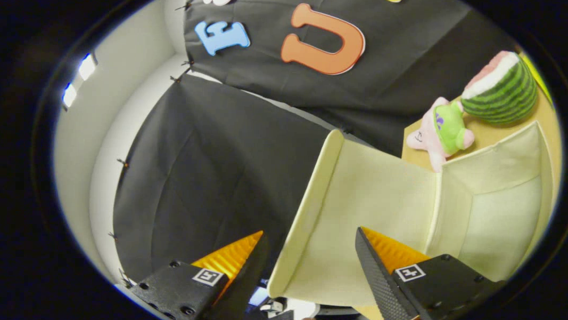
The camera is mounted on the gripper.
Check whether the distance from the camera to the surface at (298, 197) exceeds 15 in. Yep
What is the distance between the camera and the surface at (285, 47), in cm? Approximately 60.8 cm
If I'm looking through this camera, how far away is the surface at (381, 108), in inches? Approximately 24.4 in
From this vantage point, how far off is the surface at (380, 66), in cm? Approximately 45.9 cm
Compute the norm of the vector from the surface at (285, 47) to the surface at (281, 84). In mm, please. Approximately 247 mm
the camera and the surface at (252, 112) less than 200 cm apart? Yep
